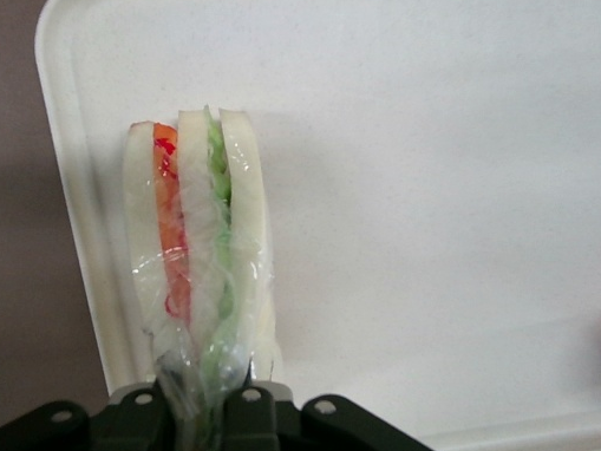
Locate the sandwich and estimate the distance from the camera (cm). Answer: (202,240), 14.4 cm
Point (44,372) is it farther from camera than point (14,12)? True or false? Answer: True.
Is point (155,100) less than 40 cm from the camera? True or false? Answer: True.
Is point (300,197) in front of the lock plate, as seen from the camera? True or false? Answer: Not in frame.
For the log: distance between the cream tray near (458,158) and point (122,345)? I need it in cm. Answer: ~18.7 cm.
